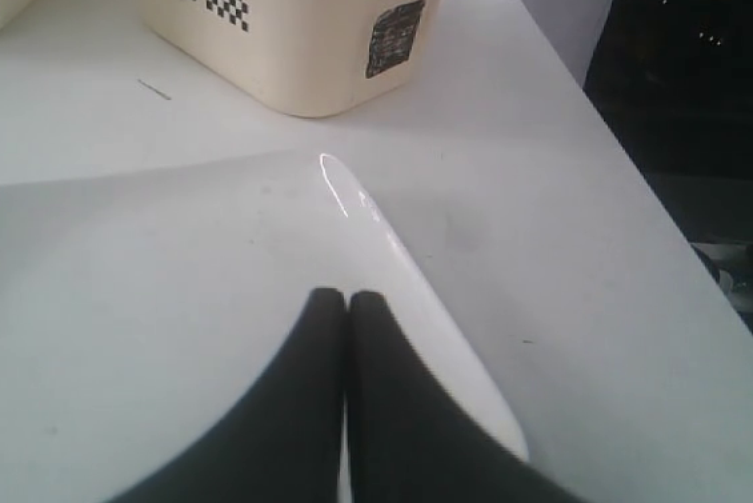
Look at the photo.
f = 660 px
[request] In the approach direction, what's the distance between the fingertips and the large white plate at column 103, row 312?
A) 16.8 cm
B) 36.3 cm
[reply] A
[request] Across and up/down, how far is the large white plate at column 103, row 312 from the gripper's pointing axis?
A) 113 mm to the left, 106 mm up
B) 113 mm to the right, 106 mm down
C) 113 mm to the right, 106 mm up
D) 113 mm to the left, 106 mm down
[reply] D
